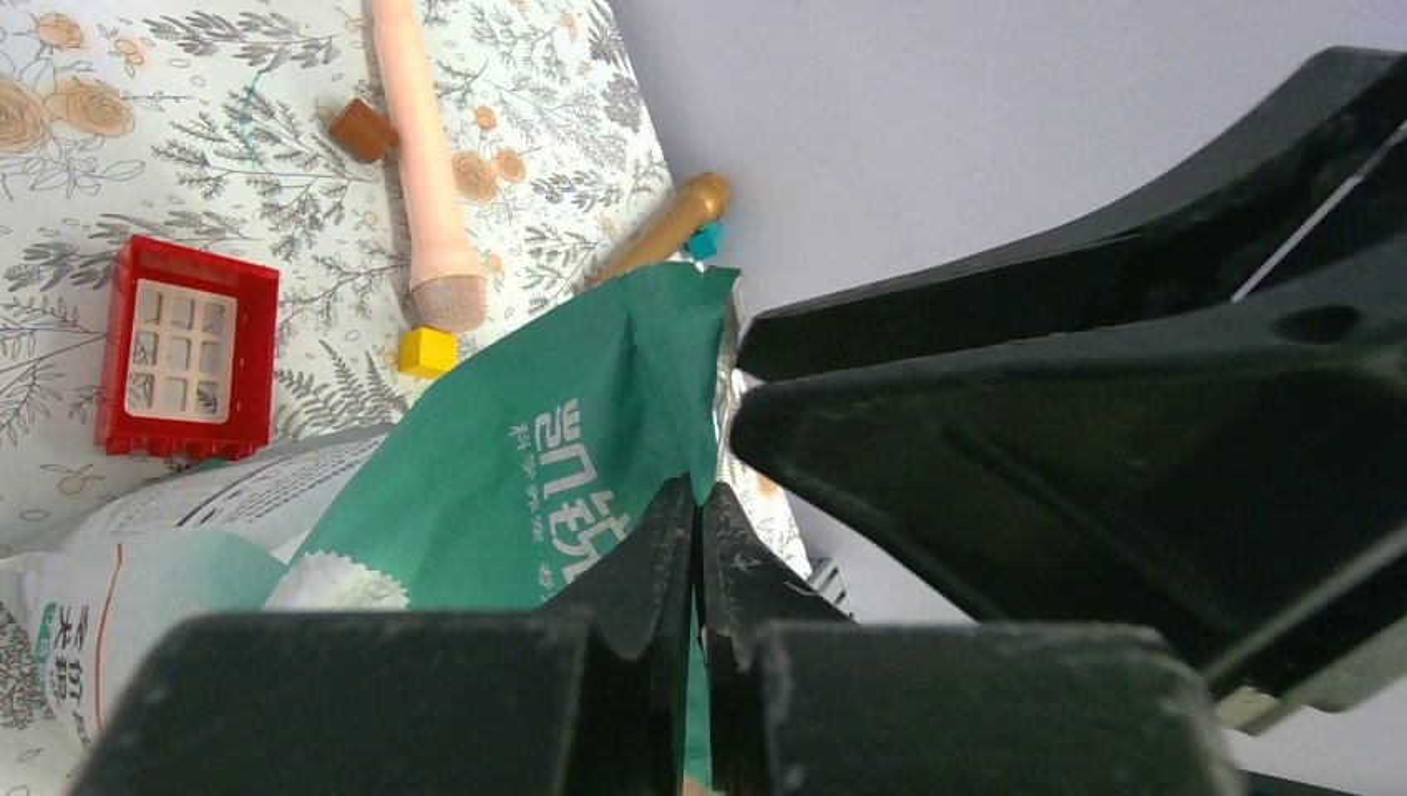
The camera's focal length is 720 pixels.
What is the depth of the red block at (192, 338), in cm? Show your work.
True size ≈ 9.9 cm
Endpoints: (180, 451), (202, 253)
Size in pixels = √((202 − 180)² + (451 − 253)²) = 199 px
Depth = focal length × true size / size in pixels = 720 × 9.9 / 199 = 35.8 cm
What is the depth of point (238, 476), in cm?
26.7
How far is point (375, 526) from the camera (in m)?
0.170
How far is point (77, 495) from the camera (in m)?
0.324
